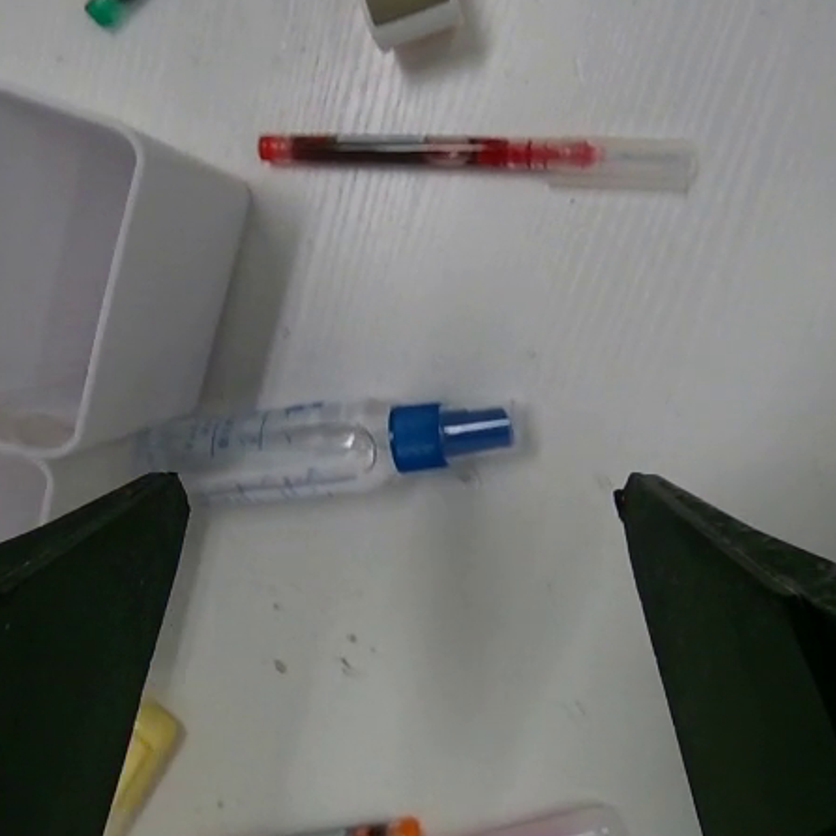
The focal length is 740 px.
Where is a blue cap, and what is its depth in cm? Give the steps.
Position in the image: (432, 435)
Endpoints: (390, 441), (512, 424)
Span in the image = √((512 − 390)² + (441 − 424)²) = 123 px
True span ≈ 3.9 cm
Depth = focal length × true span / span in the image = 740 × 3.9 / 123 = 23.5 cm
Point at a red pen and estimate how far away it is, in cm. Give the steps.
Position in the image: (568, 160)
Endpoints: (259, 141), (695, 167)
Span in the image = √((695 − 259)² + (167 − 141)²) = 437 px
True span ≈ 14.3 cm
Depth = focal length × true span / span in the image = 740 × 14.3 / 437 = 24.2 cm
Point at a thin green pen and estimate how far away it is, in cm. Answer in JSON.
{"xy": [111, 4], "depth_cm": 25.3}
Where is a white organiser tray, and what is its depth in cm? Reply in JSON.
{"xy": [32, 257], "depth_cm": 23.0}
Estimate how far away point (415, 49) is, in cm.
24.0
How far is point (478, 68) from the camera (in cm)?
23.7
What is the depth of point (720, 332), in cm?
23.5
